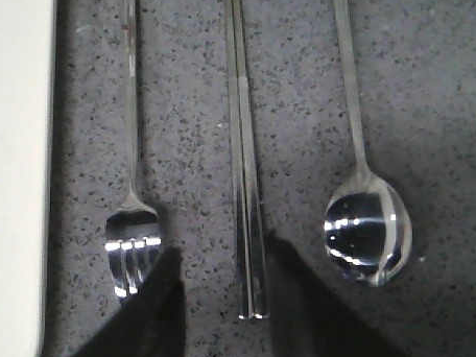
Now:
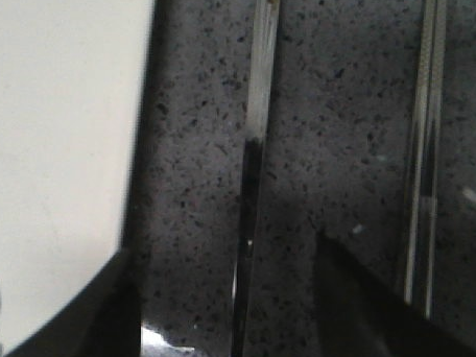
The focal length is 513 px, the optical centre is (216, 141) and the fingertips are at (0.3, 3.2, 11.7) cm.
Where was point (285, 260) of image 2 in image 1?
[162, 136]
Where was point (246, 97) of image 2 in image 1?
[124, 48]
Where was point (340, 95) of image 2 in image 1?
[183, 35]
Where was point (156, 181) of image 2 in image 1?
[72, 108]
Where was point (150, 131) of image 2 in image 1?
[65, 79]
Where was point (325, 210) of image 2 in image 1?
[183, 102]
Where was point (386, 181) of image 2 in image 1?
[218, 77]
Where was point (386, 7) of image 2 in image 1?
out of view
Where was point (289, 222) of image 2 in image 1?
[162, 114]
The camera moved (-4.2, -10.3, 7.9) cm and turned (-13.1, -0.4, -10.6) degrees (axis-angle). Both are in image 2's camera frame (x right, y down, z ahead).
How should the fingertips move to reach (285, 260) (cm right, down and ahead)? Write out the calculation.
In image 1: (162, 136)
Lens distortion: small
With the camera's turn undone = (162, 136) rotated by (13.1, 0.4, 10.6) degrees = (177, 7)
Parallax in y = 7 - 260 = -253 px
Pixels from centre = 7 - 141 = -134 px
Depth = (focal length * move down - pixels from centre * move ahead) / parallax = (513 * (-10.3) - (-134) * 7.9) / (-253) = (-5283.9 - (-1058.6)) / (-253) = -4225.3 / (-253) = 16.7 cm
Right of the camera = (x - centre x) * depth / focal length = (285 - 216) * 16.7 / 513 = 2.2 cm
Down from the camera = (y - centre y) * depth / focal length = (260 - 141) * 16.7 / 513 = 3.9 cm
From the fingertips = (right, down, depth) - fingertips = (2.2, 3.9, 16.7) - (0.3, 3.2, 11.7) = (1.9, 0.7, 5.0) cm
Between the fingers? no
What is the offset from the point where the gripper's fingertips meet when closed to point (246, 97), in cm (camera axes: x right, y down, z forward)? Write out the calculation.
In image 1: (124, 48)
Lens distortion: small
With the camera's turn undone = (124, 48) rotated by (13.1, 0.4, 10.6) degrees = (152, -97)
Parallax in y = -97 - 97 = -194 px
Pixels from centre = -97 - 141 = -238 px
Depth = (focal length * move down - pixels from centre * move ahead) / parallax = (513 * (-10.3) - (-238) * 7.9) / (-194) = (-5283.9 - (-1880.2)) / (-194) = -3403.7 / (-194) = 17.5 cm
Right of the camera = (x - centre x) * depth / focal length = (246 - 216) * 17.5 / 513 = 1.0 cm
Down from the camera = (y - centre y) * depth / focal length = (97 - 141) * 17.5 / 513 = -1.5 cm
From the fingertips = (right, down, depth) - fingertips = (1.0, -1.5, 17.5) - (0.3, 3.2, 11.7) = (0.7, -4.7, 5.8) cm
Between the fingers? no
